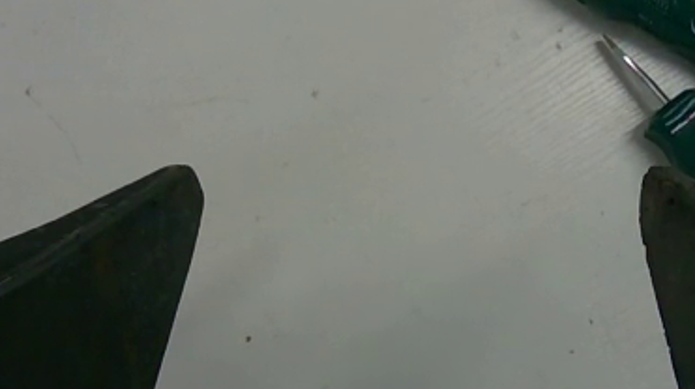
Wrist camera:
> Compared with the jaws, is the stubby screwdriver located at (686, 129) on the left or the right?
right
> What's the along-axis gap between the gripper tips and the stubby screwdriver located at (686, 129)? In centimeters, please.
7.9 centimeters
